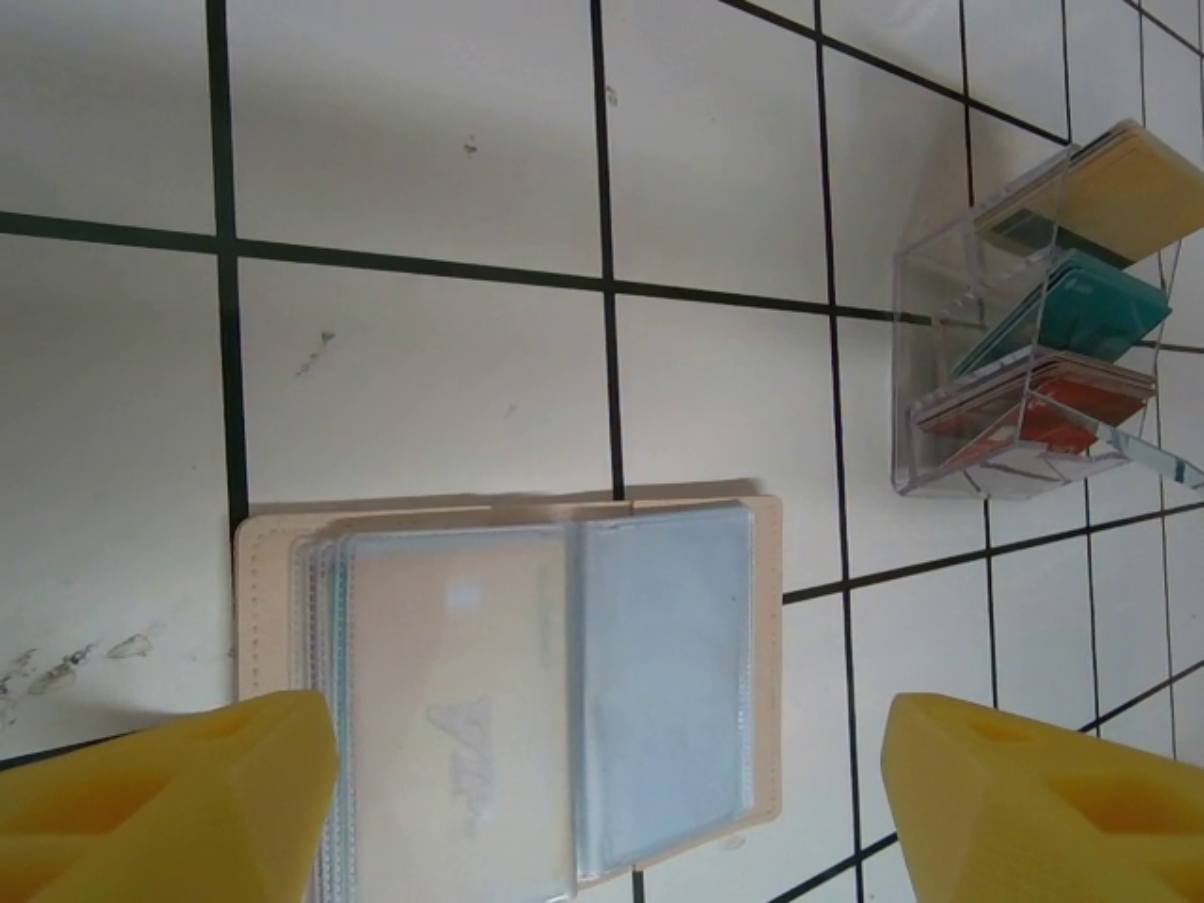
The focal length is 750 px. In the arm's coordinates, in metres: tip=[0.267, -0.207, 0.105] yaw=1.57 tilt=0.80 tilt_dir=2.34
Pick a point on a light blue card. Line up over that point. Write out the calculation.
Light blue card: pixel (659, 678)
Going straight down, the gripper lands at: (369, 629)
Gap right in the image ≈ 0.080 m
Gap up in the image ≈ -0.021 m
Image right, in the arm's axes = (cos(yaw), sin(yaw)) = (cos(1.57), sin(1.57)) = (0.001, 1.000)
Image up, in the arm's axes = (-sin(yaw), cos(yaw)) = (-1.000, 0.001)
Move = gap right × image right + gap up × image up = 0.080 × (0.001, 1.000) + (-0.021) × (-1.000, 0.001) = (0.021, 0.080) m
New position = tip + move = (0.267, -0.207) + (0.021, 0.080) = (0.288, -0.127) m
Length of the move = √(0.021² + 0.080²) = 0.083 m
Lined up already (within 0.02 m)? 0.083 ≥ 0.02, so no
